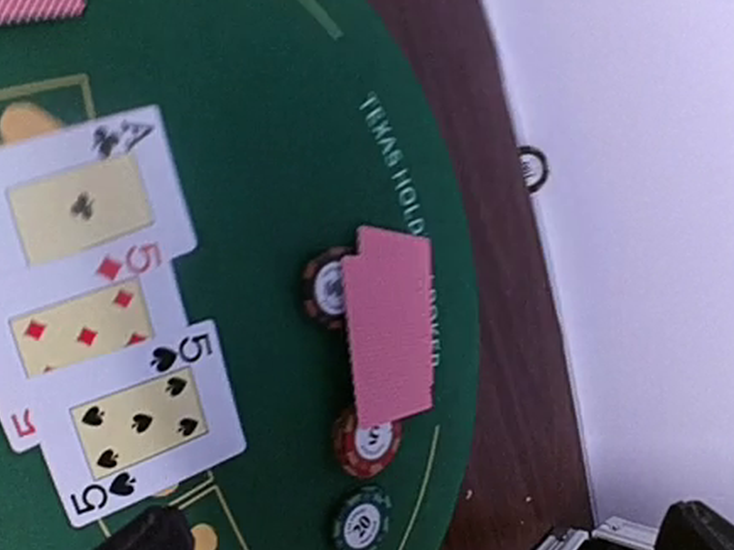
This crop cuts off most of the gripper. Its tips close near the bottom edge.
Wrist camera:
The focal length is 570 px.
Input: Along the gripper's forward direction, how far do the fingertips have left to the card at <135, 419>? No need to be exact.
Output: The card at <135, 419> is 0.09 m ahead.
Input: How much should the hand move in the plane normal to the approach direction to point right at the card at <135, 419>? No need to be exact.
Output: It's 0.11 m left and 0.06 m down in the gripper's frame.
